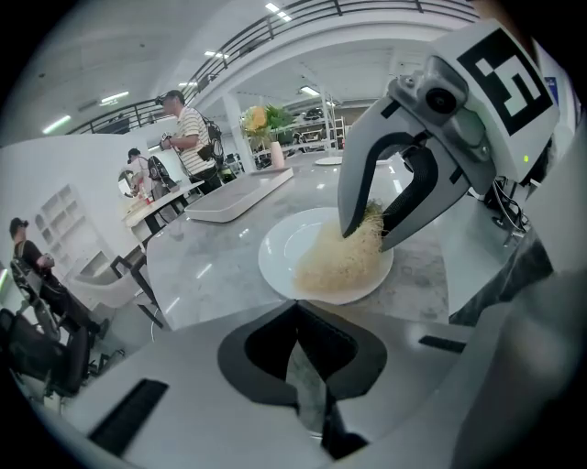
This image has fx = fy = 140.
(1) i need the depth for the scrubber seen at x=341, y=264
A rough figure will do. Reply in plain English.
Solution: It's about 93 mm away.
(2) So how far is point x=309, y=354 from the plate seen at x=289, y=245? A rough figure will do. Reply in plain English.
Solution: About 117 mm, straight-line.
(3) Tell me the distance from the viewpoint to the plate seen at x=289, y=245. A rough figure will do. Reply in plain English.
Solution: Somewhere near 172 mm.
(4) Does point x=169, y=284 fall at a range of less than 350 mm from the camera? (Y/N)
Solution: Y
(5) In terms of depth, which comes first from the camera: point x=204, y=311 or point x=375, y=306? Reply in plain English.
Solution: That would be point x=375, y=306.
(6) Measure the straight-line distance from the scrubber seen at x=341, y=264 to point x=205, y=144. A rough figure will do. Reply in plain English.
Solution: approx 1447 mm
